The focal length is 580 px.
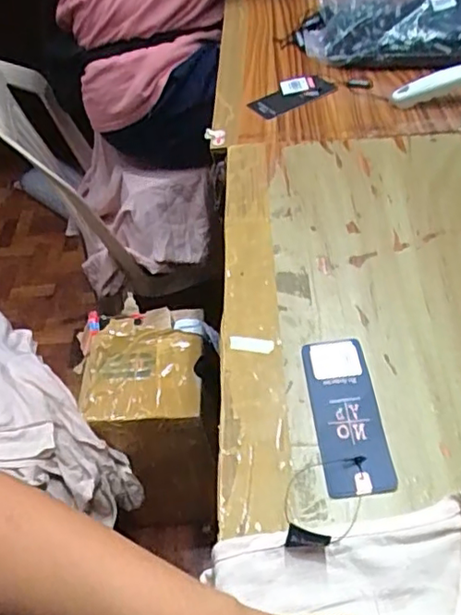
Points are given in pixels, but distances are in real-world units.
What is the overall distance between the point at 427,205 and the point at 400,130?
141mm

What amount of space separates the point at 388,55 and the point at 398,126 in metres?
0.14

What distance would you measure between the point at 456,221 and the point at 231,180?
0.22 metres

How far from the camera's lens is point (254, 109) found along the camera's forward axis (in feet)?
2.28

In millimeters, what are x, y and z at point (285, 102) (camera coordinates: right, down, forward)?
(67, -252, 705)

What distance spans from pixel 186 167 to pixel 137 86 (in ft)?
0.68

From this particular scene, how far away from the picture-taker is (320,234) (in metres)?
0.53

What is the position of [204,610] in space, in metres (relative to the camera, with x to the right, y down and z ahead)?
(-0.012, 0.148, 0.292)

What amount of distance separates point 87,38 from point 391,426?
33.18 inches

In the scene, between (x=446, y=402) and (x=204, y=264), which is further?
(x=204, y=264)

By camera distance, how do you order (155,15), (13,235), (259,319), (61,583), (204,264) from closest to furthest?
(61,583)
(259,319)
(155,15)
(204,264)
(13,235)

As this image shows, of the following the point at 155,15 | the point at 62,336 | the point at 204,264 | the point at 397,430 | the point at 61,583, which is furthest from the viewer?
the point at 62,336

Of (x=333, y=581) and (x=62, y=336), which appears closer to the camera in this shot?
(x=333, y=581)

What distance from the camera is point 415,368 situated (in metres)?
0.43

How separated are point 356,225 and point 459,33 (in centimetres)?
34.9

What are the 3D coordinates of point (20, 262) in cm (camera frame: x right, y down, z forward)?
(-66.0, -14.4, 186.9)

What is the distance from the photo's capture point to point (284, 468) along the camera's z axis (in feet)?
1.27

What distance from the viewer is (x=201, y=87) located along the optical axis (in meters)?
0.95

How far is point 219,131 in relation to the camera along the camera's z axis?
671mm

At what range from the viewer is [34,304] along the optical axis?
1763 mm

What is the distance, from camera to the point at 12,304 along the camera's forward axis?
178.0cm

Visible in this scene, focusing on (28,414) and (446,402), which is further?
(28,414)

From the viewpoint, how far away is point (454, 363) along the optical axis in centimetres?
42.8
